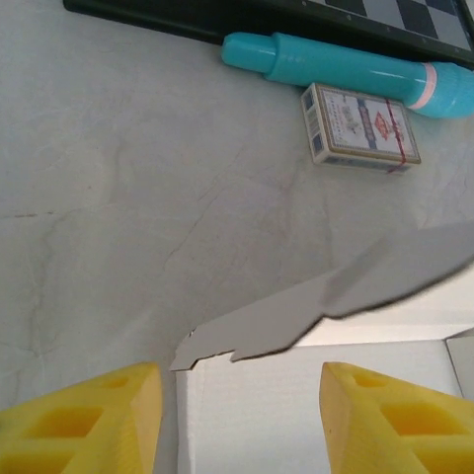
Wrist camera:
My fingers reach the box @ (259, 420) once I move 1.0 cm to the right, 10.3 cm down and 7.3 cm forward.
